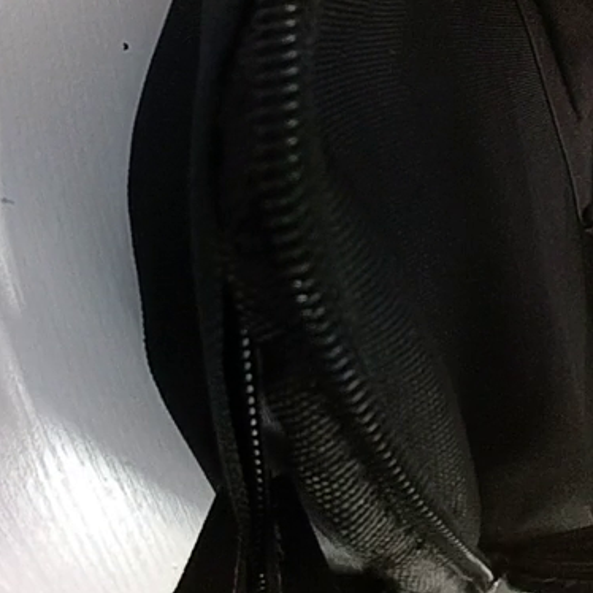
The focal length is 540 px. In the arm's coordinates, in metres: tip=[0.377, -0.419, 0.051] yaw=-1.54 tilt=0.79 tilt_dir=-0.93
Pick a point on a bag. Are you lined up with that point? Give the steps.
Bag: pixel (425, 61)
Where the gripper would land if it went straight down: (157, 424)
Error right in the picture ≈ 0.076 m
Error up in the picture ≈ 0.097 m
Picture right, in the arm's axes = (cos(yaw), sin(yaw)) = (cos(-1.54), sin(-1.54)) = (0.031, -1.000)
Picture up, in the arm's axes = (-sin(yaw), cos(yaw)) = (1.000, 0.031)
Move = error right * picture right + error up * picture up = 0.076 * (0.031, -1.000) + 0.097 * (1.000, 0.031) = (0.099, -0.073) m
Target = tip + move = (0.377, -0.419) + (0.099, -0.073) = (0.476, -0.492) m
Length of the move = sqrt(0.099^2 + (-0.073)^2) = 0.123 m
Lined up (within 0.02 m)? 0.123 >= 0.02, so no
